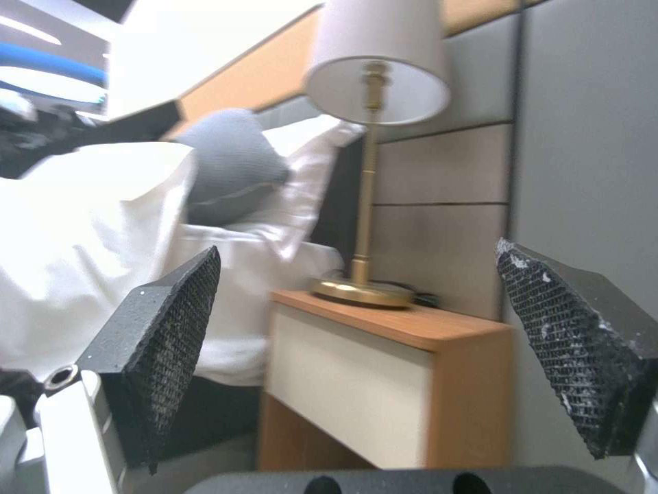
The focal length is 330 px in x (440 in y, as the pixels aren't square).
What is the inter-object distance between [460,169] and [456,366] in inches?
13.61

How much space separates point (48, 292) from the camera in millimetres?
421

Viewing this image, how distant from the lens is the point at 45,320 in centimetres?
42.0

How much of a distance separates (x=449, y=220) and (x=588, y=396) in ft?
2.134

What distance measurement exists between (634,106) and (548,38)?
0.160 meters

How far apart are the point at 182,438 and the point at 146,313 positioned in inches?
23.70

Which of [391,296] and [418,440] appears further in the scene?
[391,296]

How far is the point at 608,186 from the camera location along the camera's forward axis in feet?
1.662

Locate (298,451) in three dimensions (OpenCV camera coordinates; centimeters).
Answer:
(-6.7, 33.1, 71.3)

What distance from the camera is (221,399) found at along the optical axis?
2.120 feet

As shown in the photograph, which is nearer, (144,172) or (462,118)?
(144,172)

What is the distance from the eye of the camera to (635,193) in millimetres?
483

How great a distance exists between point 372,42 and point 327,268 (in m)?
0.394

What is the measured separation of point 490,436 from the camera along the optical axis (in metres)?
0.555

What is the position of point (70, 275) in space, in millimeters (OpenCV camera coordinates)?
(-340, 29, 435)

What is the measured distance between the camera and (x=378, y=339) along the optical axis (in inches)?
18.72

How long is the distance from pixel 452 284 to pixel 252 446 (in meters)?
0.489

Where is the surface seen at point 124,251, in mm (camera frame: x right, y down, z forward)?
(-287, 6, 463)

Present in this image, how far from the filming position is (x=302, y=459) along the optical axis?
2.360 feet

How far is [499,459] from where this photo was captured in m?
0.580
